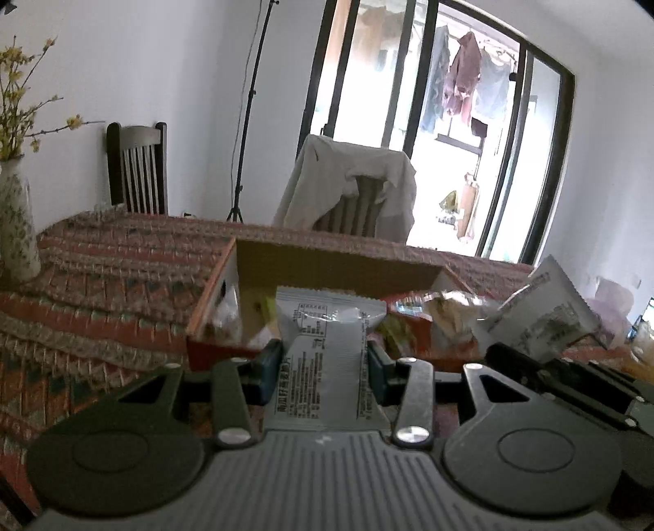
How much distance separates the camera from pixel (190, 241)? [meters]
0.547 m

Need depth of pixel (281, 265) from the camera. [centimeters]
43.7 cm

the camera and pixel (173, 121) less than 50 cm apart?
no

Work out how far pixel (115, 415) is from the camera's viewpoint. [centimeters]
5.6 cm

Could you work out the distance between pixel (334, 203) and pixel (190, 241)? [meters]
0.775 m

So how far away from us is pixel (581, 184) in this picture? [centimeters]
205.4 cm

